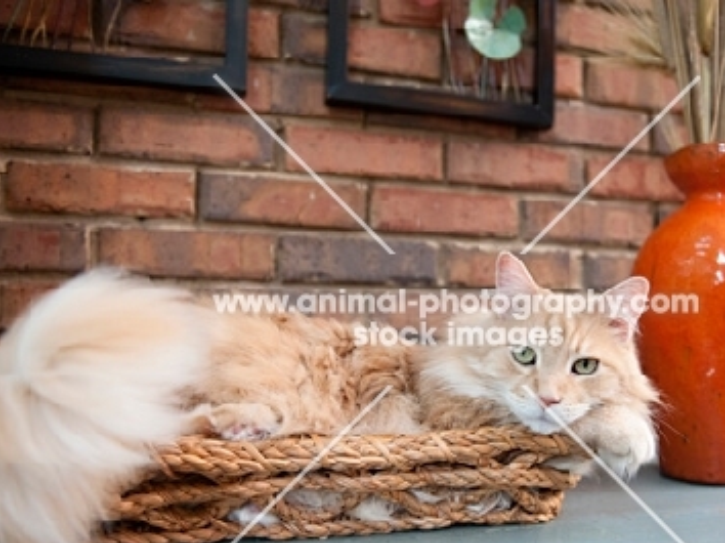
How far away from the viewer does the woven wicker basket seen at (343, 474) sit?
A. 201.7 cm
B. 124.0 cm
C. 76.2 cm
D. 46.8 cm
C

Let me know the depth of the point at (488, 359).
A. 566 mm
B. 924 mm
B

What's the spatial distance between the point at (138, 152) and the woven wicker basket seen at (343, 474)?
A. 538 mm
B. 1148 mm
A

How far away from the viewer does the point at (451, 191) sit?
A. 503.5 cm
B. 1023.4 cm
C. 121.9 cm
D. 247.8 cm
C

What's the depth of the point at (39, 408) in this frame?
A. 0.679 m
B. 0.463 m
A

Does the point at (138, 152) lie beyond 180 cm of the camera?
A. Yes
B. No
B

